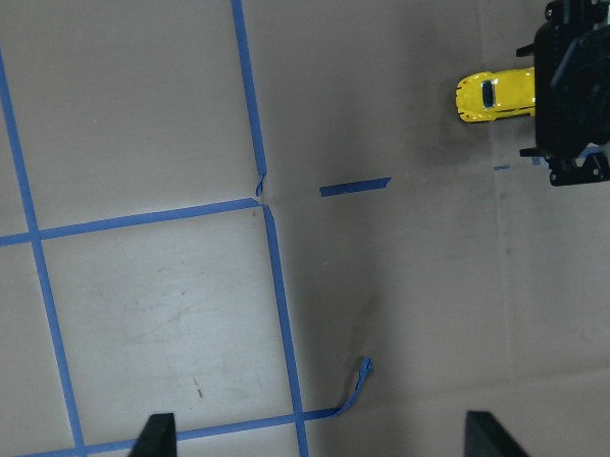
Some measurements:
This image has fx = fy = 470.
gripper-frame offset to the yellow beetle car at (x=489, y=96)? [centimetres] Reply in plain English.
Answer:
18.0 cm right, 16.9 cm up and 30.6 cm forward in the gripper frame.
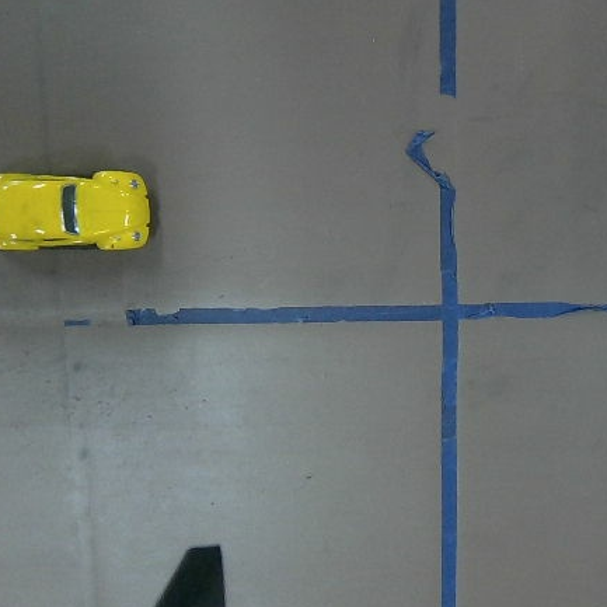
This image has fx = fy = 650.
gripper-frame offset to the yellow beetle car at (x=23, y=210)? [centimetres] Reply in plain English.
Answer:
21.5 cm left, 10.3 cm up and 22.7 cm forward in the gripper frame.
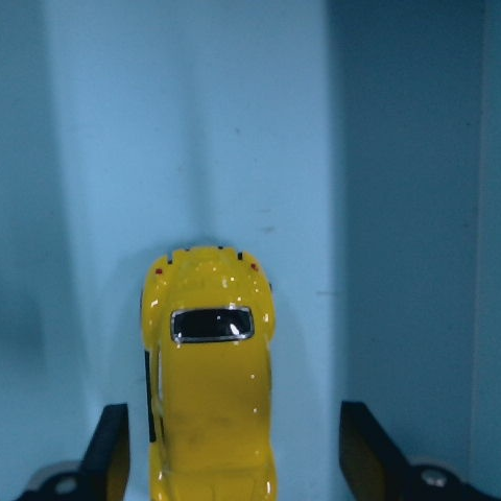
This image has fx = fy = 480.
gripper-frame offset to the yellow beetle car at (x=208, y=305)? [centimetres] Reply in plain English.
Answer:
0.9 cm left, 4.2 cm up and 0.5 cm back in the gripper frame.
